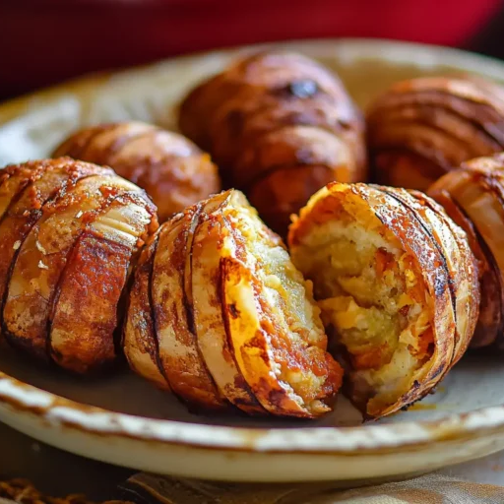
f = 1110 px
How far does the camera sit from the hasselback potato located at x=387, y=287 in mm?
=> approximately 291mm
Do you know how wide the hasselback potato located at x=387, y=287 is in mm?
=> approximately 58mm
